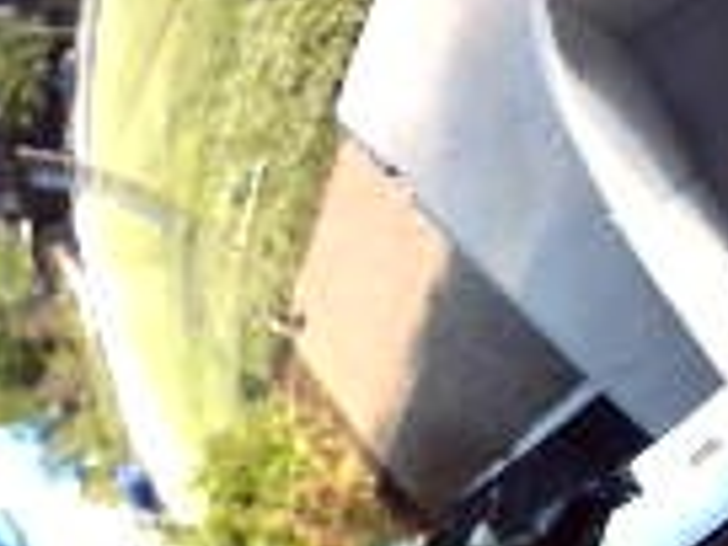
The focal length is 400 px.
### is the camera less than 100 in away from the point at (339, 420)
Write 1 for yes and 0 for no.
1

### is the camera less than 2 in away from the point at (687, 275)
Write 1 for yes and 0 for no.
0

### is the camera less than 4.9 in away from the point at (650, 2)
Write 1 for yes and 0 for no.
0

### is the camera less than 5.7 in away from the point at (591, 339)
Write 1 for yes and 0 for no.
0

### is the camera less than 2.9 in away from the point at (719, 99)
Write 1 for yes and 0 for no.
0

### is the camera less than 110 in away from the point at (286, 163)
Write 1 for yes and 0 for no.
1

